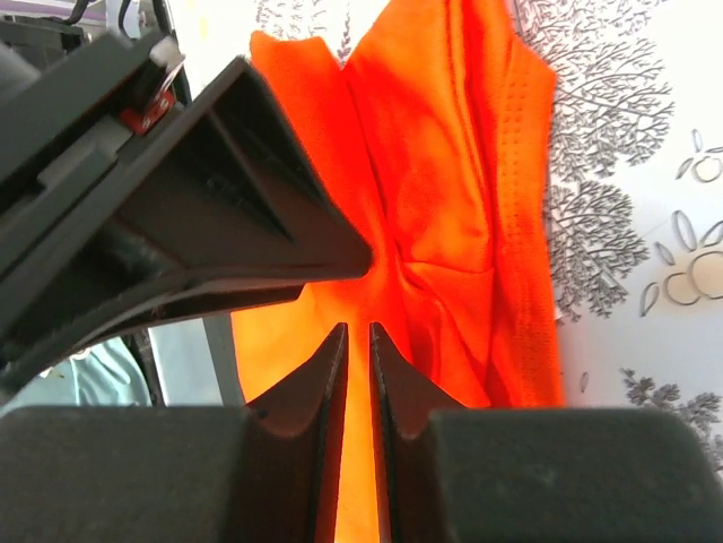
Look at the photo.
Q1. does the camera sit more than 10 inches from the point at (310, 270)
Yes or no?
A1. No

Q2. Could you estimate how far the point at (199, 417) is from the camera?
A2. 1.3 inches

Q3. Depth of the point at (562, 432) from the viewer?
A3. 1.3 inches

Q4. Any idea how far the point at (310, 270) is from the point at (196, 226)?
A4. 1.5 inches

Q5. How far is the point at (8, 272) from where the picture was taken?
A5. 2.9 inches

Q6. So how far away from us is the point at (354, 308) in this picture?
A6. 6.7 inches

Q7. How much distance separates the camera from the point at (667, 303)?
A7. 4.4 inches

